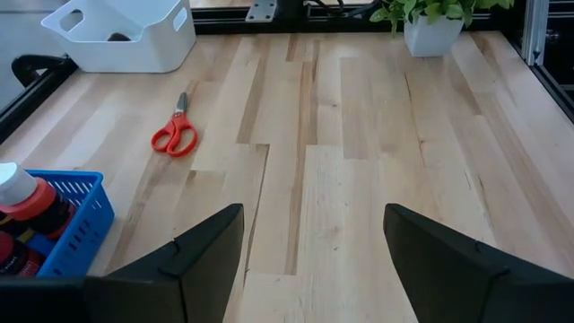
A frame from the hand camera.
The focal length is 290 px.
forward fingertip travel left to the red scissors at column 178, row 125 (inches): 11
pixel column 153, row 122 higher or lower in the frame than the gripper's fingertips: higher
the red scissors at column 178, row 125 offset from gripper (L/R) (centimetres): left by 16
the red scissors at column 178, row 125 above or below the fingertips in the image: above
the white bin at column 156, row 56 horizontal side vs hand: left
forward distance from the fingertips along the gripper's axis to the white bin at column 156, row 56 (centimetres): 38
